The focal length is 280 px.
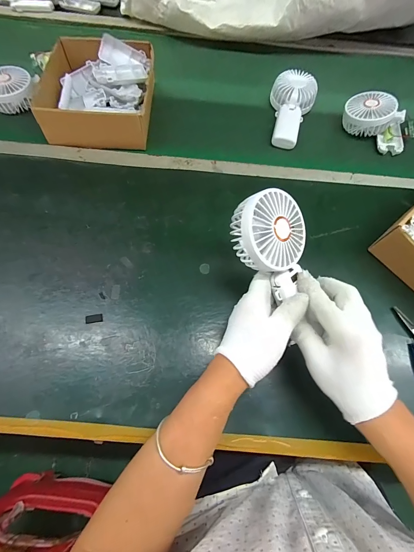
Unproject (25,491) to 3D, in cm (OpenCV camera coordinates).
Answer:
(-47.7, 56.7, 72.3)

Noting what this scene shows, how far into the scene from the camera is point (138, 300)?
1.259ft

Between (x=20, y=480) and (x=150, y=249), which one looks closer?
(x=150, y=249)

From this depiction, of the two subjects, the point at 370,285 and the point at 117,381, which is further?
the point at 370,285

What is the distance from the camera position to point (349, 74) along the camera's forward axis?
2.213ft

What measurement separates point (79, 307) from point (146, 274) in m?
0.10

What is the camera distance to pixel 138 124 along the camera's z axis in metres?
0.45

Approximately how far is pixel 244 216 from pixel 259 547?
0.29 metres

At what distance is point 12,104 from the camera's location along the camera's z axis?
1.678ft

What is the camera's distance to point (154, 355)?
0.36 m

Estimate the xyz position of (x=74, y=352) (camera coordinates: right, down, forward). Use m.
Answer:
(-0.171, 0.099, 0.355)

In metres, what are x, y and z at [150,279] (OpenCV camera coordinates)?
(-0.081, 0.005, 0.397)

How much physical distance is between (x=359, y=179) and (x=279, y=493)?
19.18 inches

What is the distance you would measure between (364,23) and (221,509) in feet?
3.12

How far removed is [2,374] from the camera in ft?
1.11

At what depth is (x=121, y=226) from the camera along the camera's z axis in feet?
1.40

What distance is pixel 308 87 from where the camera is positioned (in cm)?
53.2

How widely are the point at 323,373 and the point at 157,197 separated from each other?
1.132 feet

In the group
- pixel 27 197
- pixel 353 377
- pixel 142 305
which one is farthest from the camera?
pixel 27 197

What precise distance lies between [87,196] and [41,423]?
1.077 ft

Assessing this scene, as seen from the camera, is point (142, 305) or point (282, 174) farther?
point (282, 174)

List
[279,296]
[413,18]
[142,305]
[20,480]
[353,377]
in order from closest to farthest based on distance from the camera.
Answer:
[353,377] → [279,296] → [142,305] → [413,18] → [20,480]

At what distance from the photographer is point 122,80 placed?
520mm
